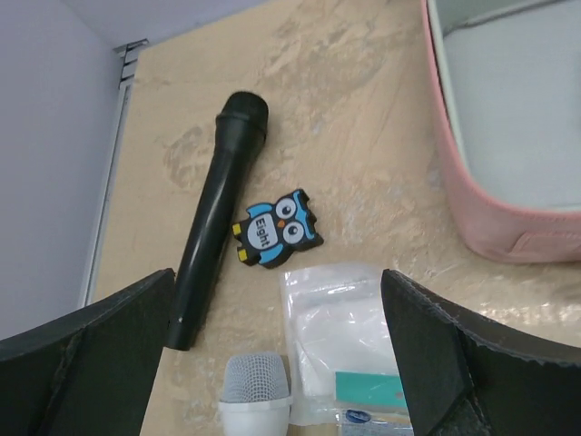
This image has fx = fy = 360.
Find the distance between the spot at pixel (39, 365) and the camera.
7.0 cm
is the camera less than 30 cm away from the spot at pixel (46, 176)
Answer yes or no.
no
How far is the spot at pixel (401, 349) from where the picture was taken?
12.4 cm
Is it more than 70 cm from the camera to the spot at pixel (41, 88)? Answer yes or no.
no
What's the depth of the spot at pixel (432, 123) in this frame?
29.3 cm
